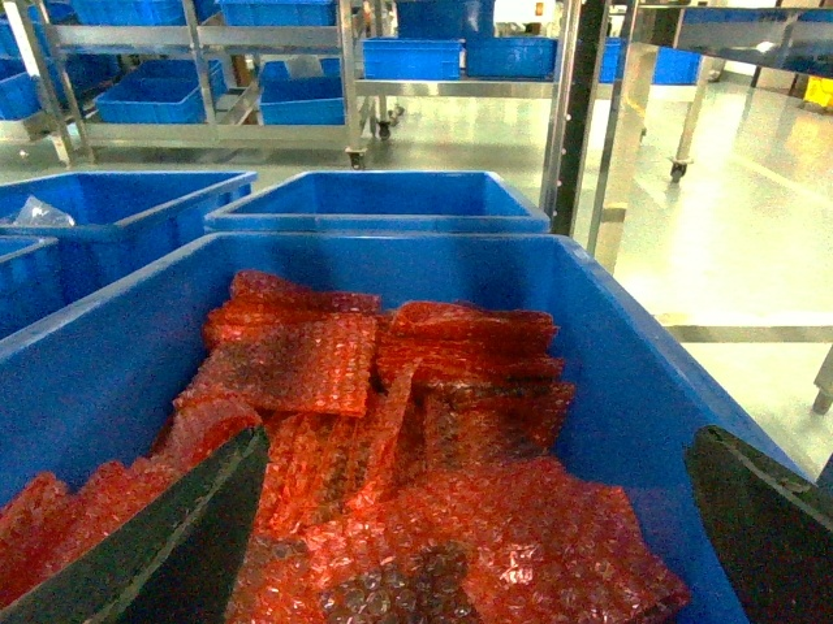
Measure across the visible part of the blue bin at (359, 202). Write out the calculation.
Actual size ≈ 35.1 cm
Edge pixels: (236, 202), (530, 202)
Size in pixels = 530 − 236 = 294 px
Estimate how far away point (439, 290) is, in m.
0.52
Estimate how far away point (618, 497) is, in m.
0.29
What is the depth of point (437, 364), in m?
0.40
